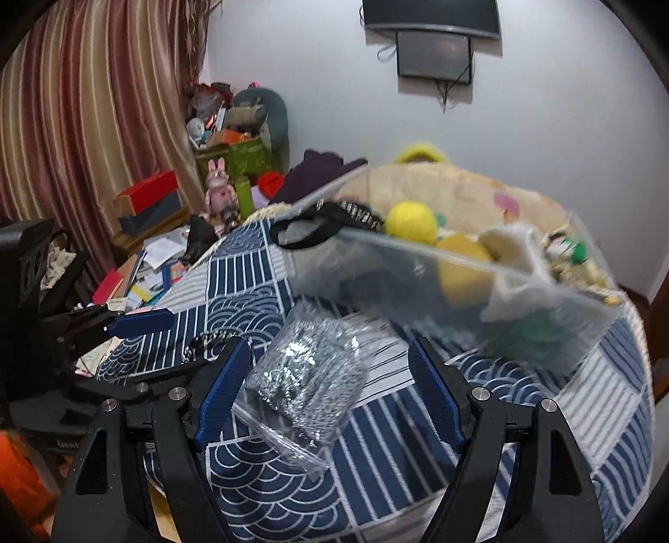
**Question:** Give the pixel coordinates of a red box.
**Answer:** (146, 192)

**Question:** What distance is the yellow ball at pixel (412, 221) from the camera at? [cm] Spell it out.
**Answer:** Nineteen centimetres

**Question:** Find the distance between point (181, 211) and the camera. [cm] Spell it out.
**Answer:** Ninety-nine centimetres

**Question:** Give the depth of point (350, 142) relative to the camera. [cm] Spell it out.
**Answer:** One hundred forty-five centimetres

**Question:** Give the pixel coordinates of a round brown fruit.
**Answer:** Not in frame

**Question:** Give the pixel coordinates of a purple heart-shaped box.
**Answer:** Not in view

